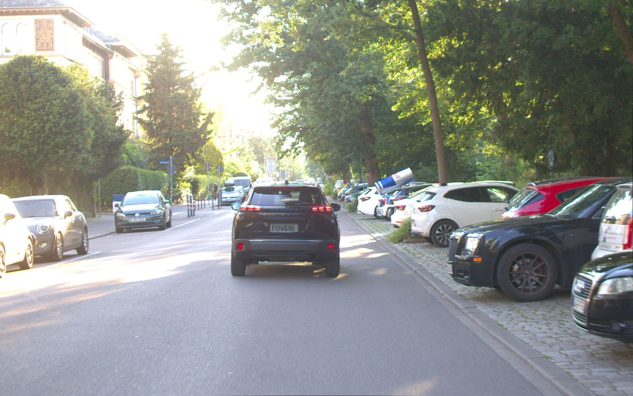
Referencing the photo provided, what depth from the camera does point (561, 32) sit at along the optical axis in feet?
83.6

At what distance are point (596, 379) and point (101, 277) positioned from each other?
10.4 meters

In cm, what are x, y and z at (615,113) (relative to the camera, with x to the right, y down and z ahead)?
(764, -203, 2862)

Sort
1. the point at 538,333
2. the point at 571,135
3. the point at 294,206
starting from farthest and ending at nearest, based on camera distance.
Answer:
1. the point at 571,135
2. the point at 294,206
3. the point at 538,333

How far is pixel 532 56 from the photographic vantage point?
26648 mm

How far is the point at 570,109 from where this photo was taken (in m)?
28.8

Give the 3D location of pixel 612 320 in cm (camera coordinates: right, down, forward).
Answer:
(239, 101, 907)

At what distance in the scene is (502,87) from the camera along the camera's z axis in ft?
92.3

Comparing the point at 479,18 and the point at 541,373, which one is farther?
the point at 479,18

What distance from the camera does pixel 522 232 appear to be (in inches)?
539

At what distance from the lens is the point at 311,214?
17395mm

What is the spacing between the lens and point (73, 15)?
251 ft

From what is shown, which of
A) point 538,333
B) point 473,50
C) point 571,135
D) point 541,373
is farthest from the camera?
point 473,50

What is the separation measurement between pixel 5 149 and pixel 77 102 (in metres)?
3.31

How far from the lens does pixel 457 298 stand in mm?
14662

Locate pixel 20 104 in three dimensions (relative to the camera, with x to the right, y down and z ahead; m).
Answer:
(-11.13, -3.36, 42.81)

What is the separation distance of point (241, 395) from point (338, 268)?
33.1 ft

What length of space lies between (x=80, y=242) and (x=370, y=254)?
21.8 ft

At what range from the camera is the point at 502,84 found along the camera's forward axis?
92.5 ft

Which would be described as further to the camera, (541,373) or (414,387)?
(541,373)

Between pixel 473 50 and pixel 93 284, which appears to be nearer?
pixel 93 284

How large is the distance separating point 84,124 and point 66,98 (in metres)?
1.22

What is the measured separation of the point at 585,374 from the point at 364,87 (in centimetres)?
4147
